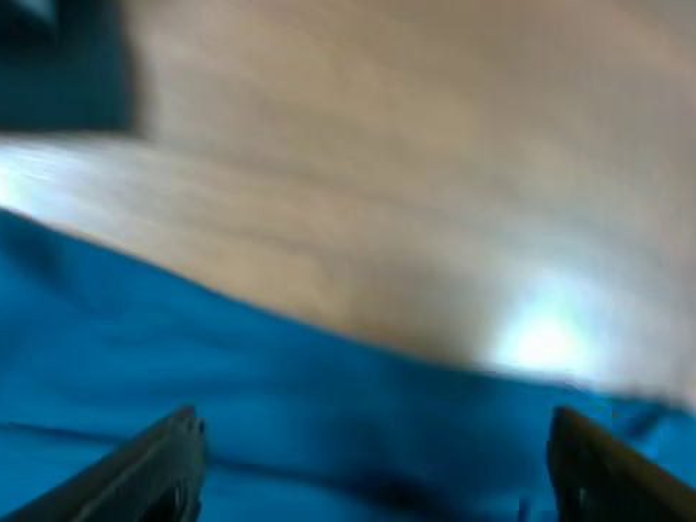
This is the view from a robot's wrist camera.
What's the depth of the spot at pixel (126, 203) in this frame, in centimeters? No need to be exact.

27 centimeters

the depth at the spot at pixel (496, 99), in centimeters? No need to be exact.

34 centimeters

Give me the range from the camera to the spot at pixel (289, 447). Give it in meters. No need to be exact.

0.30 meters

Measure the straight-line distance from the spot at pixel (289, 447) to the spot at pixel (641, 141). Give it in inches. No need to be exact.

15 inches

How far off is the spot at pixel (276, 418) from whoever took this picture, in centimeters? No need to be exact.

30 centimeters

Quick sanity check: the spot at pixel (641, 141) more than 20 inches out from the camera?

no

